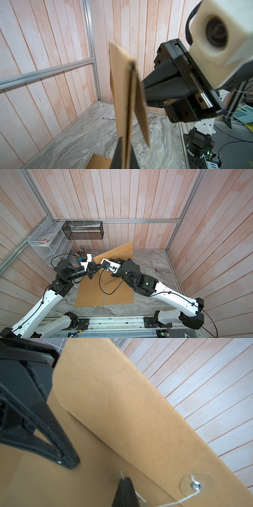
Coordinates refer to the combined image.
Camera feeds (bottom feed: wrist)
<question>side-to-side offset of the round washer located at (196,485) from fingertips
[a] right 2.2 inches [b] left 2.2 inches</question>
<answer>a</answer>
